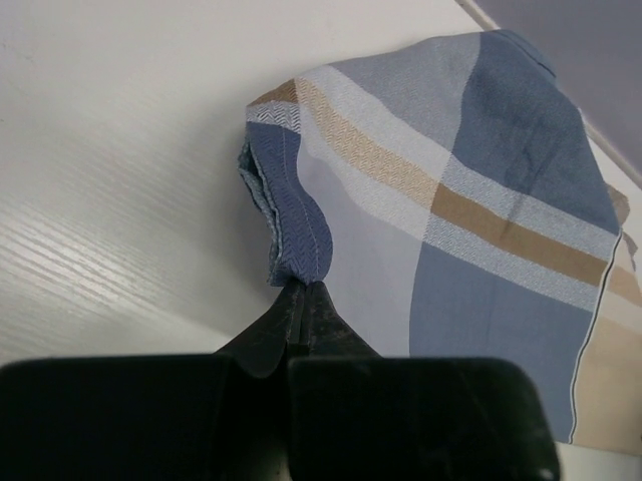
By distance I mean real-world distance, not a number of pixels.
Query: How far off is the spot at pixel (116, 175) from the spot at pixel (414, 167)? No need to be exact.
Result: Roughly 209 mm.
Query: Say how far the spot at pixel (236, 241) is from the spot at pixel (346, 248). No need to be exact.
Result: Roughly 77 mm.
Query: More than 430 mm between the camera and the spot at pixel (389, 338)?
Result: No.
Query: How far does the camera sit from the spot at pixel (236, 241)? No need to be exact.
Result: Roughly 244 mm.
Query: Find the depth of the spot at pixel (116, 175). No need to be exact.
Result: Roughly 220 mm.
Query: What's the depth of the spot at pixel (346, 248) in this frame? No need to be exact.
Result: Roughly 274 mm.
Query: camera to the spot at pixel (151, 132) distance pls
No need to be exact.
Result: Roughly 234 mm.
